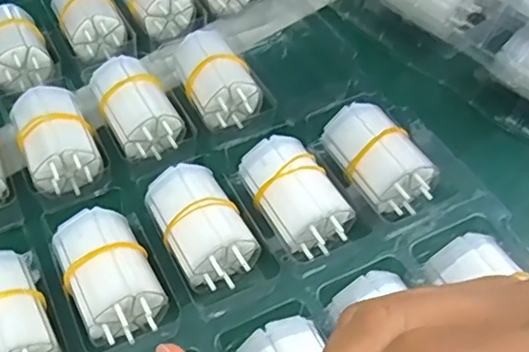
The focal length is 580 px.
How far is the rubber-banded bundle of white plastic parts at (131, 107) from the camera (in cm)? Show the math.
Edges: (104, 62), (161, 158)
True span ≈ 6.6 cm
Apparent span = sqrt((161 - 104)^2 + (158 - 62)^2) = 112 px
Depth = focal length * true span / apparent span = 580 * 6.6 / 112 = 34.2 cm
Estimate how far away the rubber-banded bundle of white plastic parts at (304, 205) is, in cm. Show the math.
Edges: (248, 151), (329, 254)
True span ≈ 6.9 cm
Apparent span = sqrt((329 - 248)^2 + (254 - 151)^2) = 131 px
Depth = focal length * true span / apparent span = 580 * 6.9 / 131 = 30.5 cm
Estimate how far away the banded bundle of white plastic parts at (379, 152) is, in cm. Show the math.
Edges: (331, 118), (415, 213)
True span ≈ 6.9 cm
Apparent span = sqrt((415 - 331)^2 + (213 - 118)^2) = 127 px
Depth = focal length * true span / apparent span = 580 * 6.9 / 127 = 31.5 cm
